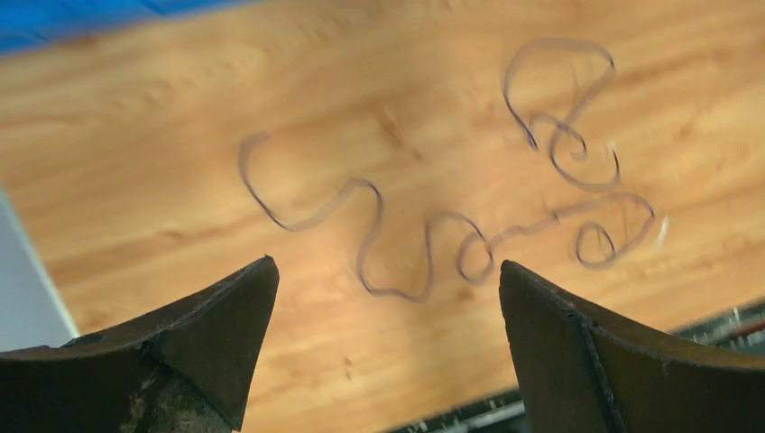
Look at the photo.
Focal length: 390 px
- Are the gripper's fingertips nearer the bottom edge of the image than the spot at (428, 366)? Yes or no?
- No.
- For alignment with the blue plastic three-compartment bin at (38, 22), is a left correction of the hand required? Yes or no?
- yes
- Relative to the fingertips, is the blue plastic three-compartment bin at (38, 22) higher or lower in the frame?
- In the frame, the blue plastic three-compartment bin at (38, 22) appears higher than the fingertips.
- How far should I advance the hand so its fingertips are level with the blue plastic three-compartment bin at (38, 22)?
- 0.182 m in the pointing direction.
